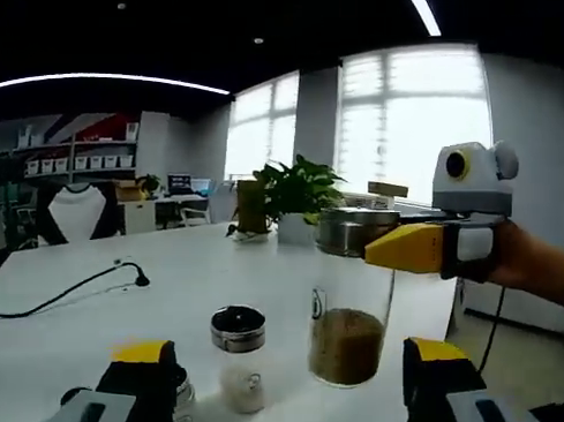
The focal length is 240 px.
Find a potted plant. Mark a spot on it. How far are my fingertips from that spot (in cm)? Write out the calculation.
Where the fingertips would meet: pixel (286, 330), depth ≈ 12.4 cm
Potted plant: pixel (300, 191), depth ≈ 96.6 cm
Ahead = object depth - fingertip depth = 96.6 - 12.4 = 84.2 cm
Right of the fingertips ≈ 3.9 cm
Down from the fingertips ≈ -22.9 cm
Straight-line distance = √(ahead² + right² + down²) = √(84.2² + 3.9² + (-22.9)²) = 87.3 cm
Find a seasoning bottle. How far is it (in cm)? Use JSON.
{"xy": [351, 295], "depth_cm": 13.1}
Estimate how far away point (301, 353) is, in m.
0.340
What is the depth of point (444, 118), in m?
1.762
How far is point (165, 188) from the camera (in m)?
3.168
